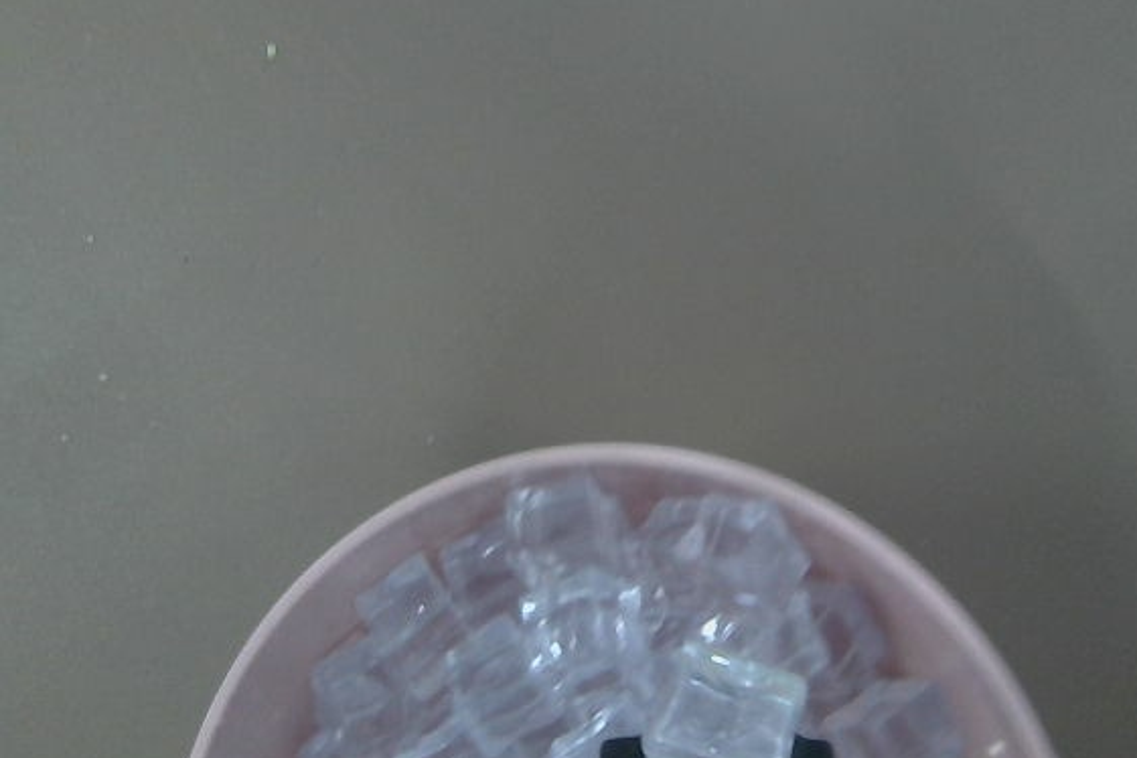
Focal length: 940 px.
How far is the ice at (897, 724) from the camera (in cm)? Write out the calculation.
Real span ≈ 3.0 cm
Opposite edges: (825, 724), (953, 724)
Apparent span = 953 − 825 = 128 px
Distance = focal length × real span ÷ apparent span = 940 × 3.0 ÷ 128 = 22.0 cm
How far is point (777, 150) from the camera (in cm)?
31.0
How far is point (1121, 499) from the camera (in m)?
0.285
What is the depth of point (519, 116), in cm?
32.2
